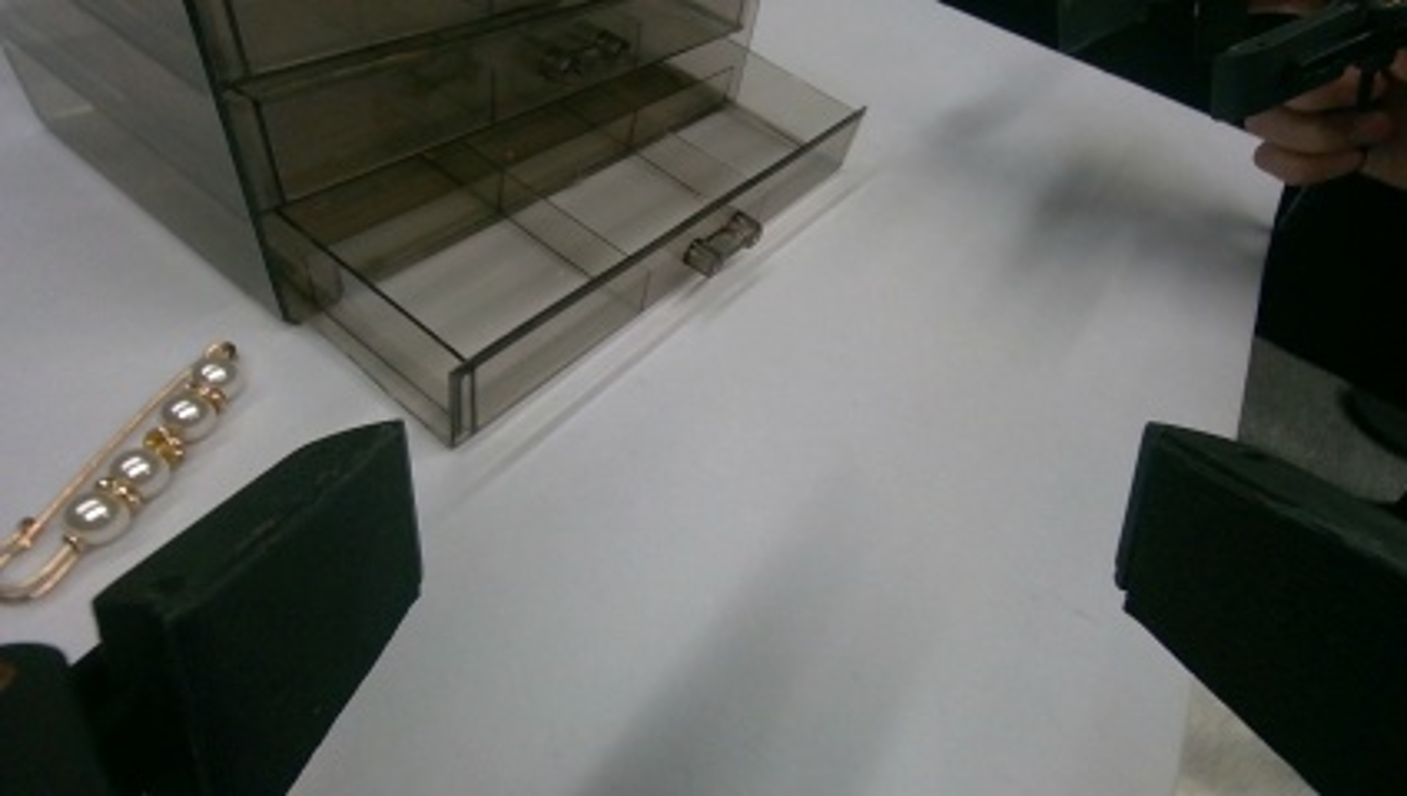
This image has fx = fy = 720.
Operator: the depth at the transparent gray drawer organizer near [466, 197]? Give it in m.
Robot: 0.237 meters.
